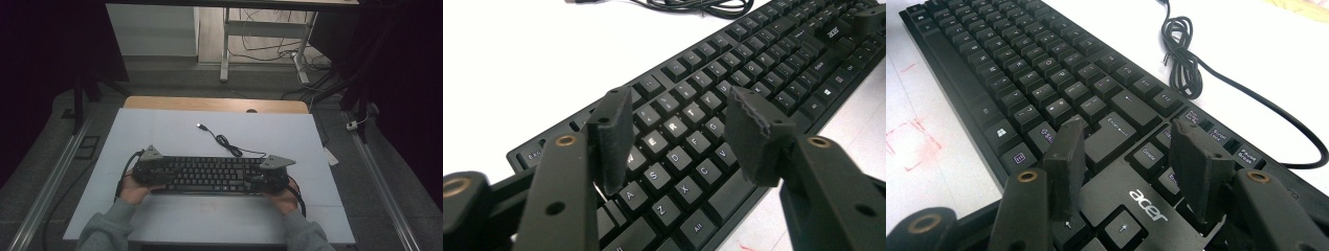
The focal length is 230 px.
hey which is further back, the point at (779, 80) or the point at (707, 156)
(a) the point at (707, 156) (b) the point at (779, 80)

(b)

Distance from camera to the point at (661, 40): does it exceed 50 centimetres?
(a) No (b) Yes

(a)

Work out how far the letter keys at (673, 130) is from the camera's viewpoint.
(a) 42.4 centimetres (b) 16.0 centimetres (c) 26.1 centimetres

(b)

